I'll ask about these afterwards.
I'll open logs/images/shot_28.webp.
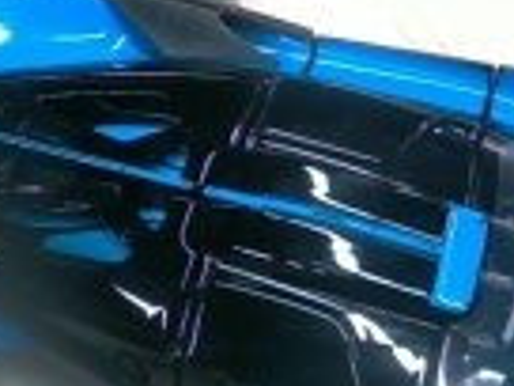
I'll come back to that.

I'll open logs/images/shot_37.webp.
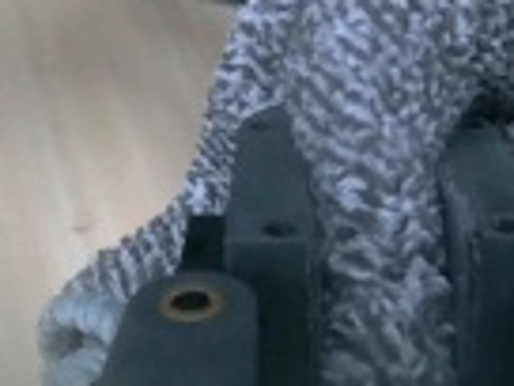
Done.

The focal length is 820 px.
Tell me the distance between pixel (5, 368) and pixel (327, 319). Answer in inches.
Approximately 4.9 inches.
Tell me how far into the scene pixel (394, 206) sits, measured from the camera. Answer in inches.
Pixel (394, 206) sits about 3.4 inches away.
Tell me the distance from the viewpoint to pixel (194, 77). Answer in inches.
I'd estimate 8.5 inches.
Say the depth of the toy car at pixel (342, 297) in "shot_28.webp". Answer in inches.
Roughly 3.4 inches from the viewpoint.
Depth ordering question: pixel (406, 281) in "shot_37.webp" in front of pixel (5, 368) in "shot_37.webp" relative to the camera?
Yes
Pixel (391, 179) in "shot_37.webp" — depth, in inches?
It's about 3.5 inches away.
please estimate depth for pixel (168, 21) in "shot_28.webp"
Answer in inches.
4.4 inches, roughly.
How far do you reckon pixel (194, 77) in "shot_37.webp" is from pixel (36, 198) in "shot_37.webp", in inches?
Around 2.0 inches, point to point.
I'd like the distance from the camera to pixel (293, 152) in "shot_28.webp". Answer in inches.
Looks like 3.7 inches.
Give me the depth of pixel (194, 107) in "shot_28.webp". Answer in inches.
Somewhere near 3.9 inches.
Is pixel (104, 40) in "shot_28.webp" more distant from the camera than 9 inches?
No
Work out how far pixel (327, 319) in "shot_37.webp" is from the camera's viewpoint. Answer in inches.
Estimated at 3.4 inches.
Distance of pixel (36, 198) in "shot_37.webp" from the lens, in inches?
Looks like 8.2 inches.
